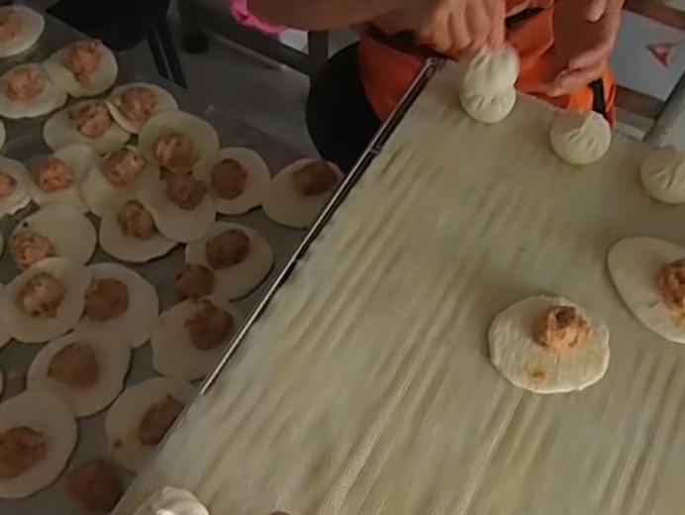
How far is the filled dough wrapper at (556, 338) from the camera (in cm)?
53.9
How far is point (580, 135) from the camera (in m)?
0.619
